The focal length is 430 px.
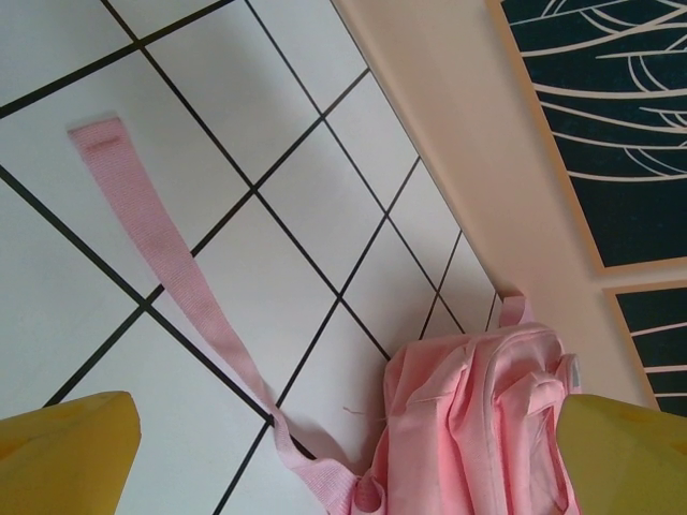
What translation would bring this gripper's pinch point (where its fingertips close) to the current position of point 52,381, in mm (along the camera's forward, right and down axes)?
(82, -122, 16)

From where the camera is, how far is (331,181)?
1.072ft

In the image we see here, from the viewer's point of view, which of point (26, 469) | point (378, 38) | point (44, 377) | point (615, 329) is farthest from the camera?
point (615, 329)

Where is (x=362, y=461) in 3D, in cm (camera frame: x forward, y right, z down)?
(30.0, 1.5, 14.3)

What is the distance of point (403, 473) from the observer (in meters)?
0.251

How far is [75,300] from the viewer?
0.612ft

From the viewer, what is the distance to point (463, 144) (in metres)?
0.447

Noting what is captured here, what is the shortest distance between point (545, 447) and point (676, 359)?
0.335m

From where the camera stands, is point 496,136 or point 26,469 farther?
point 496,136

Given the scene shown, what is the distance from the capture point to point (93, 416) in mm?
79

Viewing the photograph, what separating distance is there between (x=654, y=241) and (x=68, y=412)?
523 mm

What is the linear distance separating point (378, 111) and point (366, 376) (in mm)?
237

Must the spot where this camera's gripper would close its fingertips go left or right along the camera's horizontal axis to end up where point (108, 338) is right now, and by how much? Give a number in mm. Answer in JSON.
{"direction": "left", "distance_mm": 108}

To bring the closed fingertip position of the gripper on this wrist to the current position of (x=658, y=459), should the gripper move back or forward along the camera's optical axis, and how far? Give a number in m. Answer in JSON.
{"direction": "back", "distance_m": 0.027}

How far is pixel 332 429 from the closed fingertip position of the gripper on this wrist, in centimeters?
20.7

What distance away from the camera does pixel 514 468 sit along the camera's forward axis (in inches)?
10.18

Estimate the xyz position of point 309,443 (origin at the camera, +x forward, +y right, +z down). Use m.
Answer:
(0.269, -0.020, 0.117)

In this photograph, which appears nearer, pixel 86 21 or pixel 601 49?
pixel 86 21

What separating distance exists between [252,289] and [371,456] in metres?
0.155

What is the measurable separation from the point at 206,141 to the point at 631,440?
0.243m

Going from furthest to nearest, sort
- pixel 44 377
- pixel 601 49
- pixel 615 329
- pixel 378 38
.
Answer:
pixel 615 329 > pixel 378 38 > pixel 601 49 > pixel 44 377

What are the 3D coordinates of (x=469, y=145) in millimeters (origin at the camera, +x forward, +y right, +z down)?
(445, 135, -121)

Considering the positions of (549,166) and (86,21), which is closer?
(86,21)

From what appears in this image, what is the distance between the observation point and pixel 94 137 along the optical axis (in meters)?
0.204

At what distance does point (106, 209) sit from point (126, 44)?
0.305 ft

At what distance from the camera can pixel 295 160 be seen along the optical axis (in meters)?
0.303

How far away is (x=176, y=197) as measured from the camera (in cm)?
23.1
